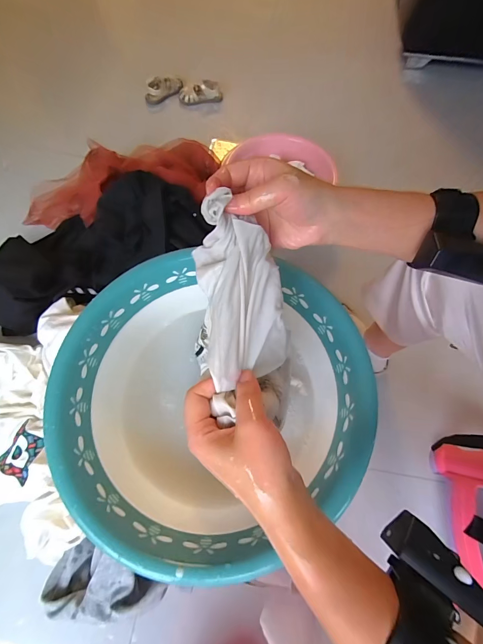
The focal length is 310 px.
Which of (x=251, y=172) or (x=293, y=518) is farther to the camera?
(x=251, y=172)

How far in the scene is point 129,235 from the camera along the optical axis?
0.77 metres

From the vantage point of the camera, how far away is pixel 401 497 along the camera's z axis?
2.174 feet

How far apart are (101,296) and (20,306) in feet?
1.47

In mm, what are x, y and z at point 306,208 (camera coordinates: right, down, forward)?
(56, -98, 268)

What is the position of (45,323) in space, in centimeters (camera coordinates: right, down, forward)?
(-43.4, 0.2, 69.0)

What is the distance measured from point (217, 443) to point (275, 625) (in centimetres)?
28.6

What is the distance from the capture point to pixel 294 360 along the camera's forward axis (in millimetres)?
481

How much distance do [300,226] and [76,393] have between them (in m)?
0.32

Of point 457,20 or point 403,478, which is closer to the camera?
point 403,478

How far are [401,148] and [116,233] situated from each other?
42.20 inches

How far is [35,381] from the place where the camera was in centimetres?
70.0

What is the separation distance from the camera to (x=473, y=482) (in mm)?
579

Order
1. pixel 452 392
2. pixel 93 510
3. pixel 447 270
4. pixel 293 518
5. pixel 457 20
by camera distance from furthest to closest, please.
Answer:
1. pixel 457 20
2. pixel 452 392
3. pixel 93 510
4. pixel 447 270
5. pixel 293 518

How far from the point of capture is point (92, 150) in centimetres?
85.2

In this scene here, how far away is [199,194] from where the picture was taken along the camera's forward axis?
72.9cm

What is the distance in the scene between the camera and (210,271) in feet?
0.91

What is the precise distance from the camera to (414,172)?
3.798 ft

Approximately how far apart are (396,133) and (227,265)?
124.3 cm

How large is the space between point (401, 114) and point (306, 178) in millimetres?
1302

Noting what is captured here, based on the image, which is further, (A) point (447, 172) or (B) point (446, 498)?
(A) point (447, 172)

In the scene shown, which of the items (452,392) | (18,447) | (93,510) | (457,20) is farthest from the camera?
(457,20)

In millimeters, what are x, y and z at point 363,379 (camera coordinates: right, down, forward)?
(146, 69, 374)
